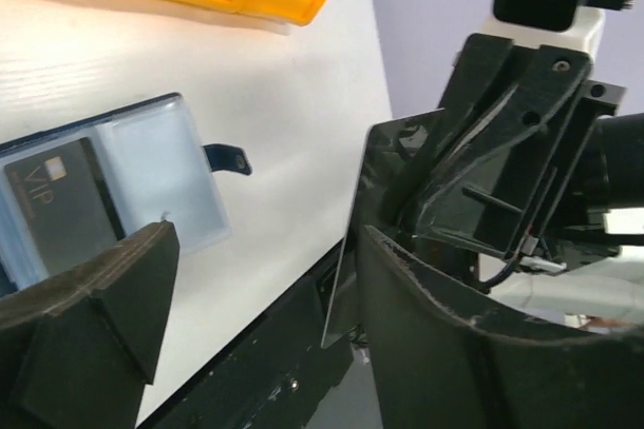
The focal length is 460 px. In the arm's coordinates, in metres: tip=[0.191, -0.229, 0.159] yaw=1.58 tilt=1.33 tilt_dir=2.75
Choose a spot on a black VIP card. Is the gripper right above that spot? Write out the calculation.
Black VIP card: pixel (56, 178)
Going straight down, the gripper lands at: (27, 246)
Error right in the picture ~ 0.009 m
Error up in the picture ~ 0.036 m
Picture right, in the arm's axes = (cos(yaw), sin(yaw)) = (cos(1.58), sin(1.58)) = (-0.009, 1.000)
Picture up, in the arm's axes = (-sin(yaw), cos(yaw)) = (-1.000, -0.009)
Move = error right * picture right + error up * picture up = 0.009 * (-0.009, 1.000) + 0.036 * (-1.000, -0.009) = (-0.036, 0.009) m
Goal = tip + move = (0.191, -0.229) + (-0.036, 0.009) = (0.155, -0.220) m
Distance to move = sqrt((-0.036)**2 + 0.009**2) = 0.037 m
Lined up (within 0.02 m)? 0.037 >= 0.02, so no
